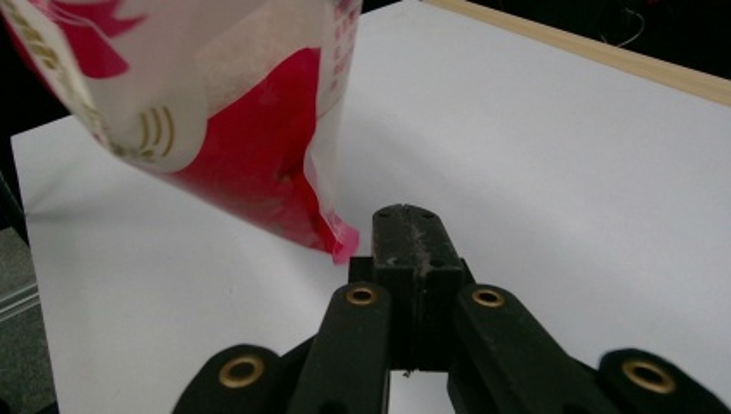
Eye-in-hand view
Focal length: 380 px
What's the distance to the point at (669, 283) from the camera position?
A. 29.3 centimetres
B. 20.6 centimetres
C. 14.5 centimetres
B.
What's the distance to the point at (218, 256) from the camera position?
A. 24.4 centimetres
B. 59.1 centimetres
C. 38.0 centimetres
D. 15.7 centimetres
A.
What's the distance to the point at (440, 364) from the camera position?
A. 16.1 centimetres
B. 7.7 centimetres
B.
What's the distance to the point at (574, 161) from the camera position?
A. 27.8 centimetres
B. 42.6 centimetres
A.
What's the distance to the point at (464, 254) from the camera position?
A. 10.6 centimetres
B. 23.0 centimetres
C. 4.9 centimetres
B.
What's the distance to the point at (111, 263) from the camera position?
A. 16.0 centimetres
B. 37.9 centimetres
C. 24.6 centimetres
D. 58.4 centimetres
C.
